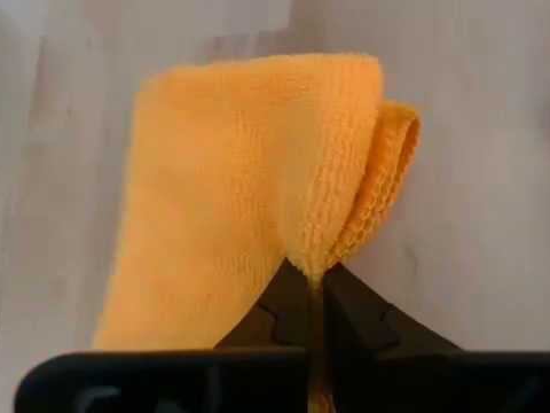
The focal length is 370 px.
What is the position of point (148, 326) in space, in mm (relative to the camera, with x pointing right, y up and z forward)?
(-45, -43, 132)

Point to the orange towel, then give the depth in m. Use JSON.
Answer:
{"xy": [315, 255], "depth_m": 0.096}

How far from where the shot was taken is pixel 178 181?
12.9 cm

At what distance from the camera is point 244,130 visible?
0.118m

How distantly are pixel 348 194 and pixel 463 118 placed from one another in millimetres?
71

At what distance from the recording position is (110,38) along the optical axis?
19.2cm

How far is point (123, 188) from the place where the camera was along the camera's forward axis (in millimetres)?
174

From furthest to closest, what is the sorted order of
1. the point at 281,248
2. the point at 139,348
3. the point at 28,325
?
the point at 28,325, the point at 139,348, the point at 281,248

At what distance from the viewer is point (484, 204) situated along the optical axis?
0.427 feet

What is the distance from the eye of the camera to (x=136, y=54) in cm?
18.5

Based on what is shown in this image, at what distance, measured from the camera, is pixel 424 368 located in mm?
43

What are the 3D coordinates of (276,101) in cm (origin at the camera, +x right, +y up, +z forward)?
(0.1, 3.2, 11.1)

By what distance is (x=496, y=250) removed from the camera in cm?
12.6

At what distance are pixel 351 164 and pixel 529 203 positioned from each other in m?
0.075

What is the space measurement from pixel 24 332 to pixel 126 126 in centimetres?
10.8

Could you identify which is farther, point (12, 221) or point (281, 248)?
point (12, 221)

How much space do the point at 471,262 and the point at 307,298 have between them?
80 millimetres

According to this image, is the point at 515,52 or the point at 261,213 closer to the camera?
the point at 261,213
